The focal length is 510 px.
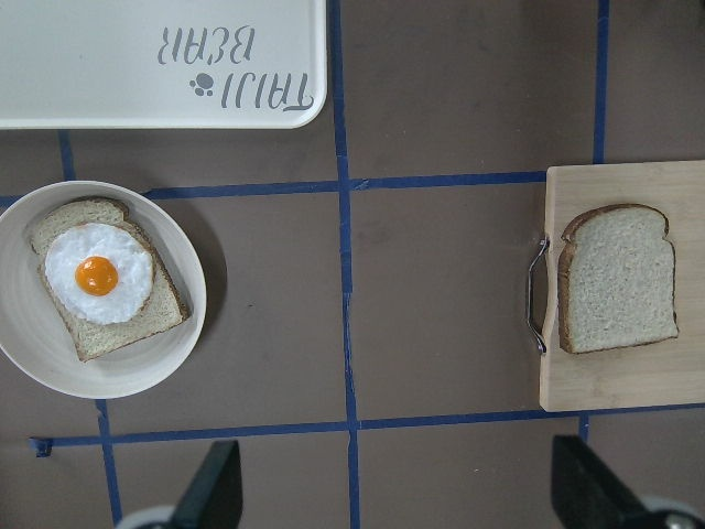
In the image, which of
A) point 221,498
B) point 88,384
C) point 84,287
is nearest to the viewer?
point 221,498

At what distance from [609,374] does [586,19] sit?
1.079 feet

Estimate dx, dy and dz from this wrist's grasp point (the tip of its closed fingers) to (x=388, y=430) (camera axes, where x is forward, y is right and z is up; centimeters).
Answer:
(35.3, 2.2, -10.8)

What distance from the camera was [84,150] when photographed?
0.45 meters

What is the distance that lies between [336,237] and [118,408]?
0.891 ft

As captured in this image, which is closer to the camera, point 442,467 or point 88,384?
point 88,384

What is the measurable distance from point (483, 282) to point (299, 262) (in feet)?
0.58

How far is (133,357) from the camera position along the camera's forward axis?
0.49m

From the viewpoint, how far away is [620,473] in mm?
532

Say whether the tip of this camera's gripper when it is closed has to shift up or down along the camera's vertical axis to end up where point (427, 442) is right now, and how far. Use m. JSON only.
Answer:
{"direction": "down", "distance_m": 0.122}

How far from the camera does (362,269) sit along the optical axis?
1.581ft

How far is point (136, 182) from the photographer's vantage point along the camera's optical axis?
1.510ft

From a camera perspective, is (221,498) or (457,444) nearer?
(221,498)

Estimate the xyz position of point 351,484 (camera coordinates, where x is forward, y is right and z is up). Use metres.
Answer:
(0.523, -0.003, -0.224)

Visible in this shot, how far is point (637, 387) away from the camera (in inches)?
19.75

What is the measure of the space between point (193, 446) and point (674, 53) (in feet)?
1.91

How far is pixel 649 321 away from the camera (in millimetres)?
481

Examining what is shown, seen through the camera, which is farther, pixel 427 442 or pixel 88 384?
pixel 427 442

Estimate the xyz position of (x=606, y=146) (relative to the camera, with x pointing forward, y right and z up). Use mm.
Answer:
(470, 231, 109)

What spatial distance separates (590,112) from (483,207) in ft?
0.42

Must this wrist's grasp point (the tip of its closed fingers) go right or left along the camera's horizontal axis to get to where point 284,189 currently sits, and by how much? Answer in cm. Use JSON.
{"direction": "left", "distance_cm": 7.5}

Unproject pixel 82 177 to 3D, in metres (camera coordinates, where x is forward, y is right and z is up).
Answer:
(0.458, -0.244, 0.077)

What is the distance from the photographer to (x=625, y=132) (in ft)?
1.54

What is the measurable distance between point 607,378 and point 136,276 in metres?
0.45

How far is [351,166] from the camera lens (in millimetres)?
464

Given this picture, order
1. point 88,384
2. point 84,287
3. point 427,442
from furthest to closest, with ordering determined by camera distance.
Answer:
point 427,442
point 88,384
point 84,287

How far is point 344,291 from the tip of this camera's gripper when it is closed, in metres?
0.33
